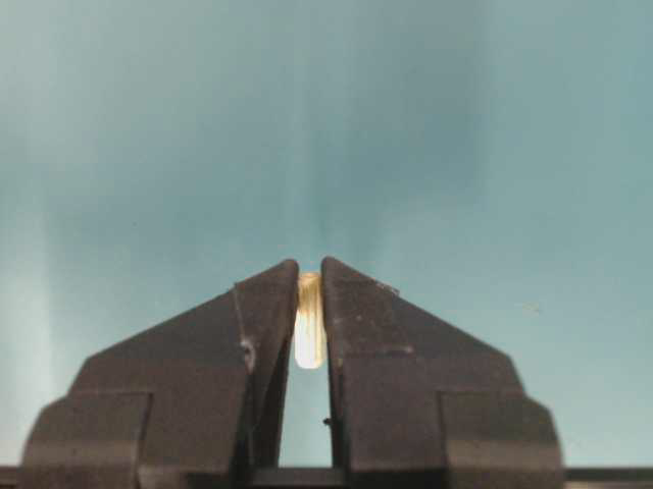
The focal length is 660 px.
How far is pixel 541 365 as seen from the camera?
21.9cm

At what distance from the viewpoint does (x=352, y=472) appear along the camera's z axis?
7.5 centimetres

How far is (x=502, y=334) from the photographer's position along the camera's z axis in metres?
0.216

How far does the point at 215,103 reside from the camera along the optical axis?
0.639 feet

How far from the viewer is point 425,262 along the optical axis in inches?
8.24

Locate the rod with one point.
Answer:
(309, 334)

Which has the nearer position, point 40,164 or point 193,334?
point 193,334

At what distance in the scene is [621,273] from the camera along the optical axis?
0.706 ft

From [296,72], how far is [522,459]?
5.67 inches

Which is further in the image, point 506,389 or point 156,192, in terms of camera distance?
point 156,192

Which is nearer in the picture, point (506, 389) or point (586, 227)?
point (506, 389)

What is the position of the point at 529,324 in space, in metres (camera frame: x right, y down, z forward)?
(0.067, 0.023, 0.216)

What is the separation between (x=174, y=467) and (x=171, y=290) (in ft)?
0.425

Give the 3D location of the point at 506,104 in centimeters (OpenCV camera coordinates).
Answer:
(5.6, -4.5, 20.2)

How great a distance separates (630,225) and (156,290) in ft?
0.496

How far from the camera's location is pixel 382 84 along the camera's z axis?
198 millimetres

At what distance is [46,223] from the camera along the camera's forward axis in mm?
197
